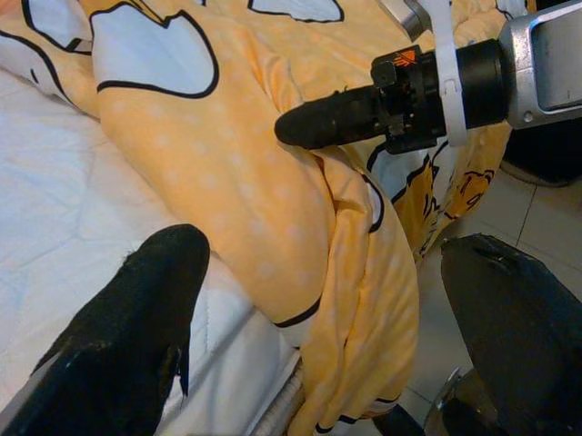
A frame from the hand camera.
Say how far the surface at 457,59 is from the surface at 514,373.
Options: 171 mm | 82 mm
171 mm

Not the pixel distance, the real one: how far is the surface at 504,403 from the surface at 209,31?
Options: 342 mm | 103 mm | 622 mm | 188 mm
342 mm

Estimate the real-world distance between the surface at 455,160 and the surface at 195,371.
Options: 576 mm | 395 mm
395 mm

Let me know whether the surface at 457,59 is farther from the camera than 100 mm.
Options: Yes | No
Yes

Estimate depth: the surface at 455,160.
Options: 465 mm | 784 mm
465 mm

